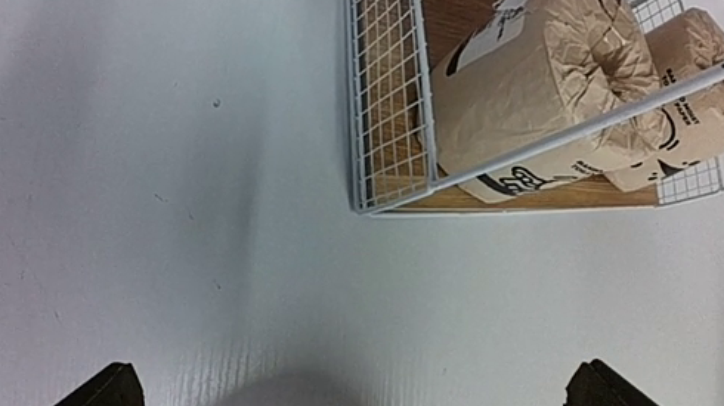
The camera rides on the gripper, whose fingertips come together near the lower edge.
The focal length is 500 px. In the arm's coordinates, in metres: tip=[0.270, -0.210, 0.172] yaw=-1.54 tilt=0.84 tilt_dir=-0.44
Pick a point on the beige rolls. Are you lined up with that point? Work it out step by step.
Beige rolls: pixel (534, 83)
Where the gripper would land if lowered straight down: (206, 327)
Gap right in the picture ~ 0.114 m
Gap up in the picture ~ 0.111 m
Picture right, in the arm's axes = (cos(yaw), sin(yaw)) = (cos(-1.54), sin(-1.54)) = (0.031, -1.000)
Picture up, in the arm's axes = (-sin(yaw), cos(yaw)) = (1.000, 0.031)
Move = gap right * picture right + gap up * picture up = 0.114 * (0.031, -1.000) + 0.111 * (1.000, 0.031) = (0.115, -0.111) m
Goal = tip + move = (0.270, -0.210) + (0.115, -0.111) = (0.385, -0.321) m
Length of the move = sqrt(0.115**2 + (-0.111)**2) = 0.160 m
Lined up (within 0.02 m)? 0.160 >= 0.02, so no
